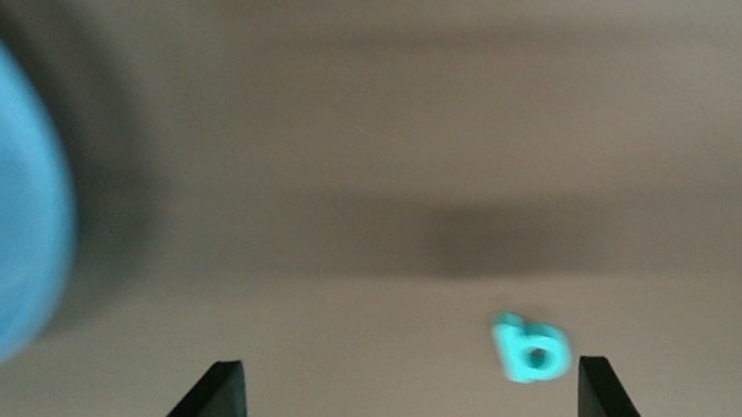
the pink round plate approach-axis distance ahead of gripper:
Not in this picture.
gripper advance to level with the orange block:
Not in view.
